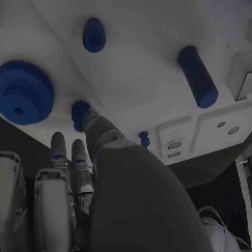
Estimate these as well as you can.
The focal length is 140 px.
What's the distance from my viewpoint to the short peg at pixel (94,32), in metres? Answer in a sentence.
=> From where the picture was taken, the short peg at pixel (94,32) is about 0.071 metres away.
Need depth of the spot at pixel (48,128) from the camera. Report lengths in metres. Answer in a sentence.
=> In camera coordinates, the spot at pixel (48,128) has a depth of 0.162 metres.
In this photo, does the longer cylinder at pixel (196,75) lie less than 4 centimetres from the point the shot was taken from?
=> Nope
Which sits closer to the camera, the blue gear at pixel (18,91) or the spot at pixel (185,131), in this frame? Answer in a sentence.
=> Of the blue gear at pixel (18,91) and the spot at pixel (185,131), the one in front from the camera's view is the blue gear at pixel (18,91).
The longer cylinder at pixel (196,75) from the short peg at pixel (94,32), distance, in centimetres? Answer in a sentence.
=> The Euclidean distance from the longer cylinder at pixel (196,75) to the short peg at pixel (94,32) measures 6.9 centimetres.
